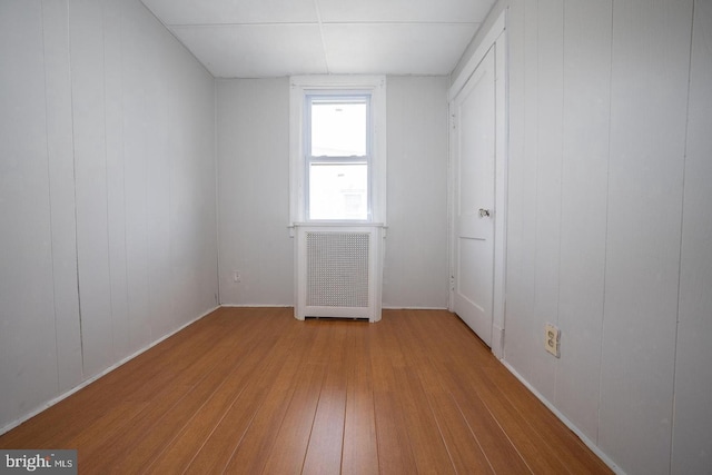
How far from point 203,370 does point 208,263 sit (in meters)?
1.39

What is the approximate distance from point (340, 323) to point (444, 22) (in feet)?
8.04

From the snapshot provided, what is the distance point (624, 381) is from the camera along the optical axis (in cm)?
93

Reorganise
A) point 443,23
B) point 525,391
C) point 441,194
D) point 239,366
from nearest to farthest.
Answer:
point 525,391 < point 239,366 < point 443,23 < point 441,194

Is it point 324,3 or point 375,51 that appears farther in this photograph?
point 375,51

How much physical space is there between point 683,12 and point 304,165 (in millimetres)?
2609

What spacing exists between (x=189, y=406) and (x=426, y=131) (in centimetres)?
277

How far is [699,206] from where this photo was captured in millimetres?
729

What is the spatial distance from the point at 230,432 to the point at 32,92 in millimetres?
1636

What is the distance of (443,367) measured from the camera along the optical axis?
1.68 meters

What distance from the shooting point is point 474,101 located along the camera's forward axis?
88.7 inches

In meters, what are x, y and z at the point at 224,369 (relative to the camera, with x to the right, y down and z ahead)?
(-0.74, 0.74, 1.65)

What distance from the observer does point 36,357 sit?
126cm

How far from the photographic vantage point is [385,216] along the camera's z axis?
290 centimetres

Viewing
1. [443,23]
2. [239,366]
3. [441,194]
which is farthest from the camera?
[441,194]

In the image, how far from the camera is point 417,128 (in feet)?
9.48

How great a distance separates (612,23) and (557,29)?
0.34 metres

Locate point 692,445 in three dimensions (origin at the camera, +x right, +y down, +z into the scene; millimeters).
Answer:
(840, 519, 739)

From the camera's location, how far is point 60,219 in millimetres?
1380

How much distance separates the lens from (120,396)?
1386mm

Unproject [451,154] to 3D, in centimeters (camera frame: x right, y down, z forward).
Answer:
(91, -80, 283)

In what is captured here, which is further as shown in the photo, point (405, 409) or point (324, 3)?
point (324, 3)

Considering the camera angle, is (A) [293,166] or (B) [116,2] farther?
(A) [293,166]
